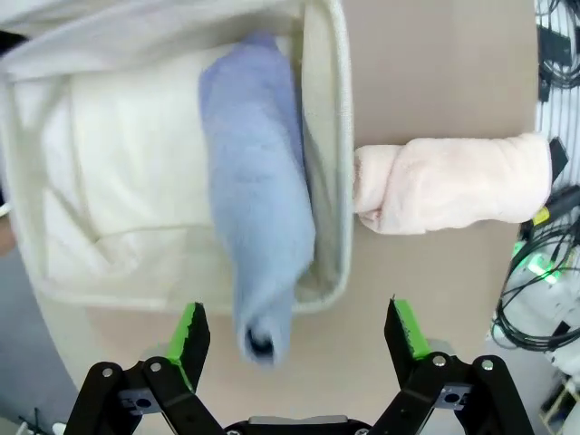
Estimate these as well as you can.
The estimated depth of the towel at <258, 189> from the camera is 8.1 in.
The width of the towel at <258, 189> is 2.6 in.
